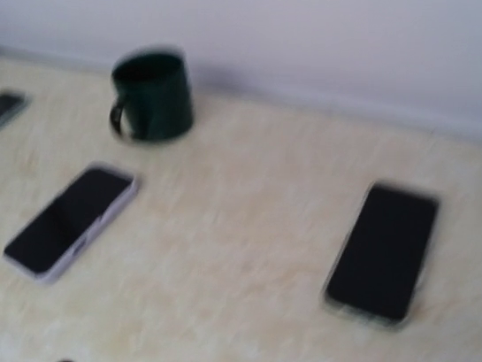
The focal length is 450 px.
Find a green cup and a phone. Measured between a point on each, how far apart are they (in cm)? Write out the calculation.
Green cup: pixel (144, 74), depth ≈ 54.9 cm
Phone: pixel (48, 244), depth ≈ 40.8 cm
Offset in the image plane ≈ 19.5 cm
Depth offset = 54.9 - 40.8 = 14.1 cm
Straight-line distance = √(offset in the image plane² + depth offset²) = √(19.5² + 14.1²) = 24.1 cm
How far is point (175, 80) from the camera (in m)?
0.494
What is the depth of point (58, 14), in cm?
69.2
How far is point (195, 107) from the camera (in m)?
0.595
